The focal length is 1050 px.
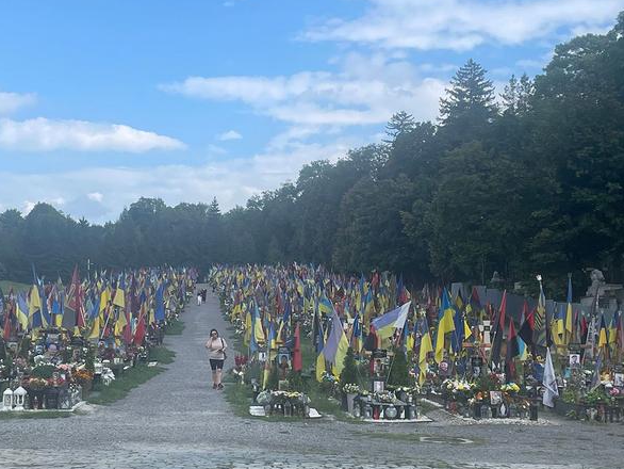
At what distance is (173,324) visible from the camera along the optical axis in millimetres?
60649

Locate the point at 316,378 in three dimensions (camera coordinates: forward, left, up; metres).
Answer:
(28.80, -0.13, -3.97)

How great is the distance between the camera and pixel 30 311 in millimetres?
36095

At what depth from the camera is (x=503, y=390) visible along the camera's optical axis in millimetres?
23689

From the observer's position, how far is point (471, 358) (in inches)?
1178

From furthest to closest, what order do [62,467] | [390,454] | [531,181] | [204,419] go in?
[531,181], [204,419], [390,454], [62,467]

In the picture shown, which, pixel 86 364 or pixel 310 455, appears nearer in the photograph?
pixel 310 455

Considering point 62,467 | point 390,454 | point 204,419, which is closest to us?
point 62,467

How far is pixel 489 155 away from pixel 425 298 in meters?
8.96

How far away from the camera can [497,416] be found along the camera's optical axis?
2356 cm

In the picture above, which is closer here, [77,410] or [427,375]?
[77,410]

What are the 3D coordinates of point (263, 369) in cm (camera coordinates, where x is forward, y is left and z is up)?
(2793, 130, -361)

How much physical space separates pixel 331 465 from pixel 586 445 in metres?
6.08

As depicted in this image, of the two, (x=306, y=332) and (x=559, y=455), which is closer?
(x=559, y=455)

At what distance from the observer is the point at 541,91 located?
63893mm

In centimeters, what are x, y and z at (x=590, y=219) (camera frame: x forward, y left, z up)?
(4602, -1181, 63)

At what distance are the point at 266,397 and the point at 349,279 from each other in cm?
5710

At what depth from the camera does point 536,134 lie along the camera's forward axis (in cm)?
4845

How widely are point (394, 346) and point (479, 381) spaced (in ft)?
11.3

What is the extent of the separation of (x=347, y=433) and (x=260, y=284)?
58.2 m

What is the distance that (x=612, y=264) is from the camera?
2134 inches

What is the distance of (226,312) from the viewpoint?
237ft

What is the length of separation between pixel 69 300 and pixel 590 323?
17810 mm
